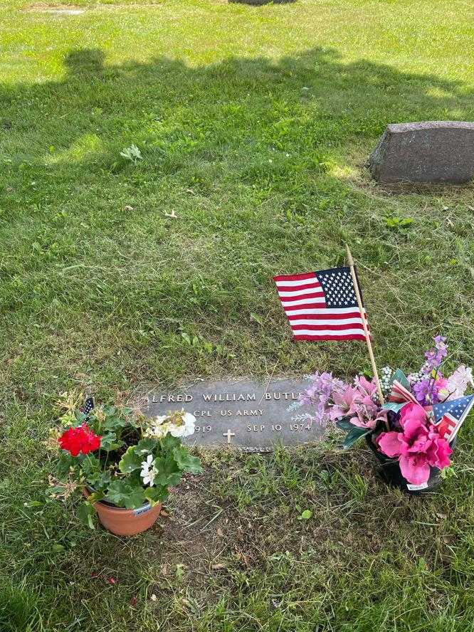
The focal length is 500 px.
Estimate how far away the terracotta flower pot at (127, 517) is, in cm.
228.9
